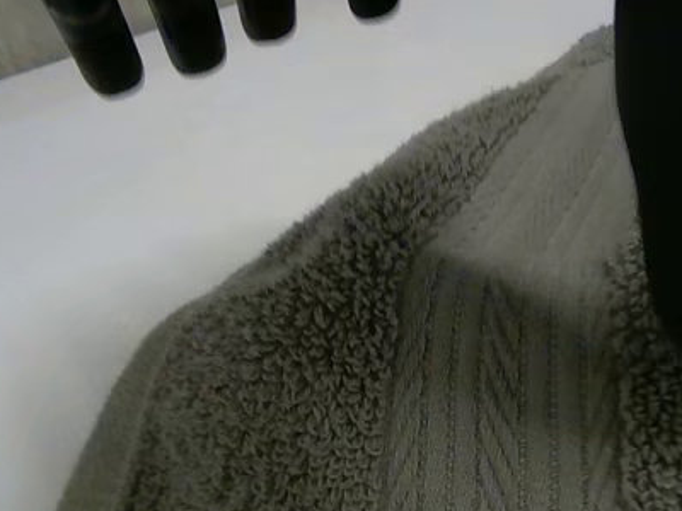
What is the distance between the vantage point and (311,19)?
0.640 meters

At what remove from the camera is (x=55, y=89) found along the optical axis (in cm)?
57.0

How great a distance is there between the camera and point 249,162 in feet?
1.346

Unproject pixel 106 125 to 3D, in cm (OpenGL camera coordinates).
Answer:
(-16.9, 9.5, -49.2)

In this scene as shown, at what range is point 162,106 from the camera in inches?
19.81

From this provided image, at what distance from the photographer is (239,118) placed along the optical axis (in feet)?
1.528

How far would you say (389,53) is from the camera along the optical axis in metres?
0.528

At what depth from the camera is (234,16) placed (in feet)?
2.225

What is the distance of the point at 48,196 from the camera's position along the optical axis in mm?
415

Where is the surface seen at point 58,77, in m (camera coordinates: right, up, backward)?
(-0.246, 0.156, -0.594)

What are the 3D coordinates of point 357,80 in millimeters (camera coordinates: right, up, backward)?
(12, 129, -492)

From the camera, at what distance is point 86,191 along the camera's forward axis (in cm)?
41.4
